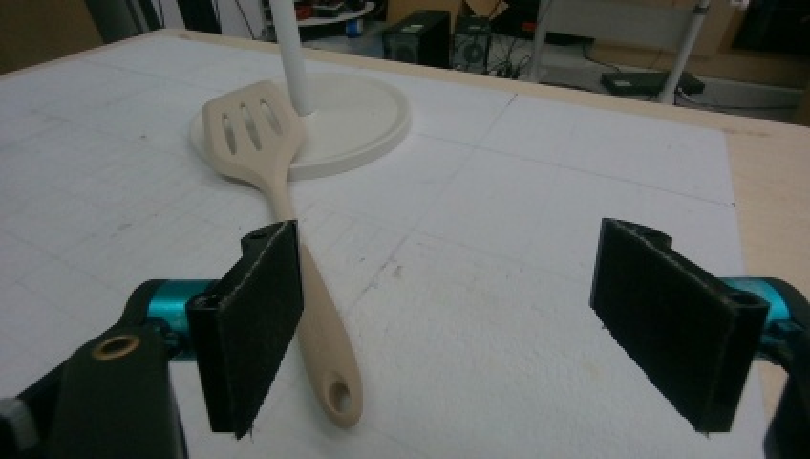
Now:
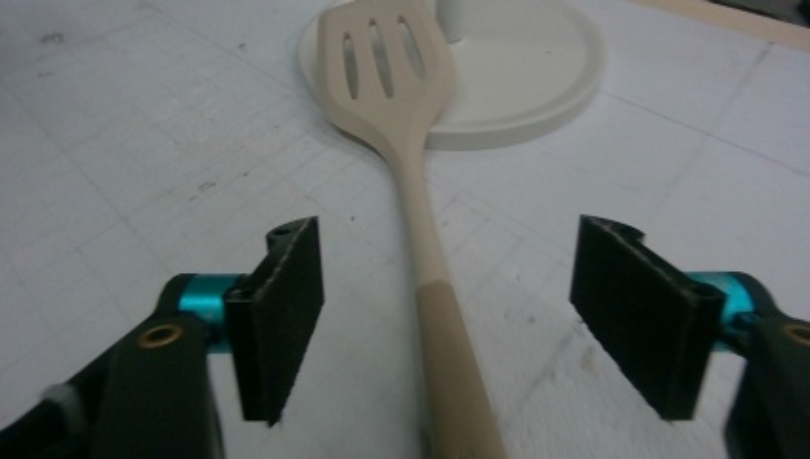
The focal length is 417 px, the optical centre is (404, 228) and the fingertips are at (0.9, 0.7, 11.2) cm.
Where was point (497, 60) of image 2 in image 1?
[336, 121]
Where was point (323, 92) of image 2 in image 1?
[211, 154]
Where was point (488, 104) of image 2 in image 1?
[329, 147]
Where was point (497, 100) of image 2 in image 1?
[336, 144]
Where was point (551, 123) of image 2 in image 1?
[374, 152]
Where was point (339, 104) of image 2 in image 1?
[223, 159]
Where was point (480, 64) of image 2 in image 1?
[324, 125]
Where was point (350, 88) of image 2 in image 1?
[230, 149]
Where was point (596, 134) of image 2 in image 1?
[407, 156]
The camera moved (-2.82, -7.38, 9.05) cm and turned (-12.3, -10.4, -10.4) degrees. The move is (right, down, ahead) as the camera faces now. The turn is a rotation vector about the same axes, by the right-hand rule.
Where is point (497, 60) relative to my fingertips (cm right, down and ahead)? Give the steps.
In image 1: (336, 121)
Lens distortion: small
Without the rotation = (336, 121) rotated by (12.3, 10.4, 10.4) degrees = (440, 16)
Disparity in x = 440 - 497 = -57 px
Pixels from centre = 440 - 404 = 36 px
Depth = (focal length * move right - pixels from centre * move ahead) / disparity = (417 * (-2.82) - 36 * 9.05) / (-57) = (-1175.94 - 325.8) / (-57) = -1501.74 / (-57) = 26.3 cm
Right of the camera: about 6.0 cm
Down from the camera: about -10.7 cm
Offset = (right, down, depth) - fingertips = (6.0, -10.7, 26.3) - (0.9, 0.7, 11.2) = (5.1, -11.4, 15.1) cm
If I closed now, would that point be between the fingertips? no
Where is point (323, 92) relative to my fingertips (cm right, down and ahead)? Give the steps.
In image 1: (211, 154)
Lens distortion: small
Without the rotation = (211, 154) rotated by (12.3, 10.4, 10.4) degrees = (311, 37)
Disparity in y = 37 - 92 = -55 px
Pixels from centre = 37 - 228 = -191 px
Depth = (focal length * move down - pixels from centre * move ahead) / disparity = (417 * (-7.38) - (-191) * 9.05) / (-55) = (-3077.46 - (-1728.55)) / (-55) = -1348.91 / (-55) = 24.5 cm
Right of the camera = (x - centre x) * depth / focal length = (323 - 404) * 24.5 / 417 = -4.8 cm
Down from the camera = (y - centre y) * depth / focal length = (92 - 228) * 24.5 / 417 = -8.0 cm
Offset = (right, down, depth) - fingertips = (-4.8, -8.0, 24.5) - (0.9, 0.7, 11.2) = (-5.7, -8.7, 13.3) cm
If I closed now, would that point be between the fingertips? no
